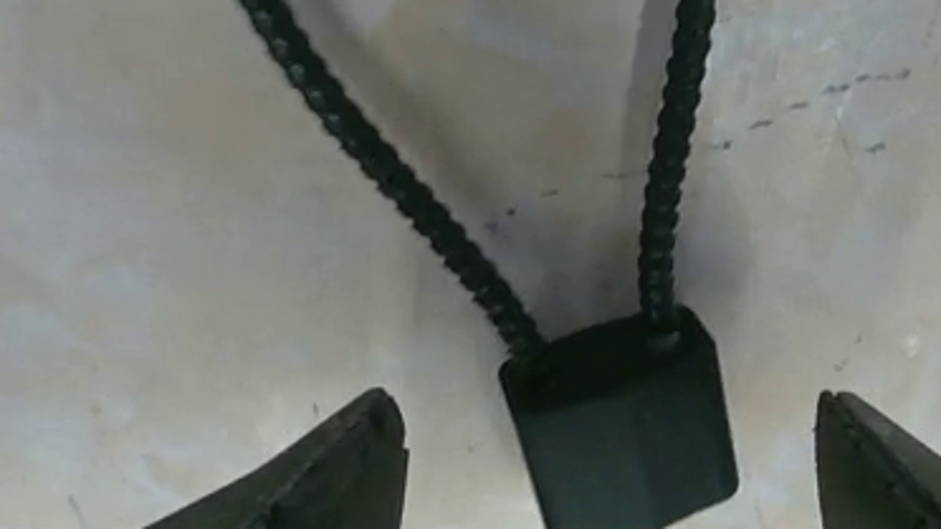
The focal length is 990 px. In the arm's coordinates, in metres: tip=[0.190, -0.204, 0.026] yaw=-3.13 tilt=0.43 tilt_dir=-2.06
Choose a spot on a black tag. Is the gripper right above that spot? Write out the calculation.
Black tag: at (623, 429)
Spot straight below the gripper: (610, 417)
Error right in the image ≈ 0.002 m
Error up in the image ≈ -0.003 m
Image right, in the arm's axes = (cos(yaw), sin(yaw)) = (cos(-3.13), sin(-3.13)) = (-1.000, -0.012)
Image up, in the arm's axes = (-sin(yaw), cos(yaw)) = (0.012, -1.000)
Move = error right * image right + error up * image up = 0.002 * (-1.000, -0.012) + (-0.003) * (0.012, -1.000) = (-0.002, 0.003) m
Goal = tip + move = (0.190, -0.204) + (-0.002, 0.003) = (0.188, -0.201) m
Length of the move = sqrt((-0.002)^2 + 0.003^2) = 0.004 m
Lined up (within 0.02 m)? 0.004 < 0.02, so yes
